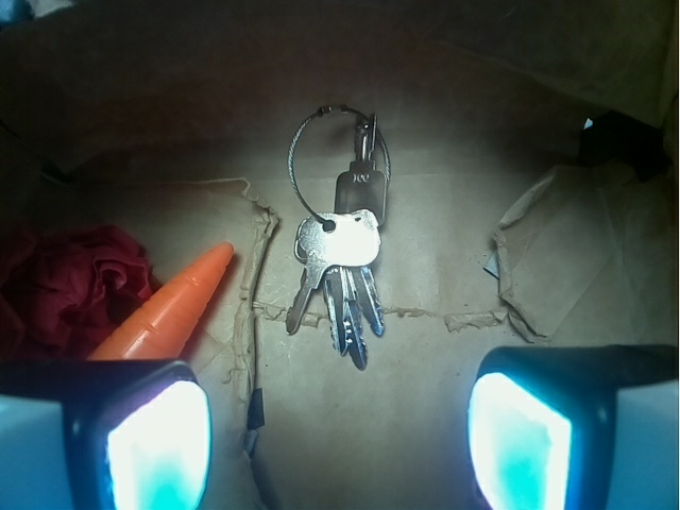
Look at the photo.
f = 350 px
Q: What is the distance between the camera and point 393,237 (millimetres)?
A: I'd estimate 152 millimetres.
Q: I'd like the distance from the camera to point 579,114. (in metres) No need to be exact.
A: It's 0.14 metres away.
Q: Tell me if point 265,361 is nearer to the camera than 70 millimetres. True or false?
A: false
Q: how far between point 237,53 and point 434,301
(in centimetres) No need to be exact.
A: Around 12 centimetres, point to point.
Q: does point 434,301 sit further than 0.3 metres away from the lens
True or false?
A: false
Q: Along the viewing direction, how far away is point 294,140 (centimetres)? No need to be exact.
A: Roughly 14 centimetres.
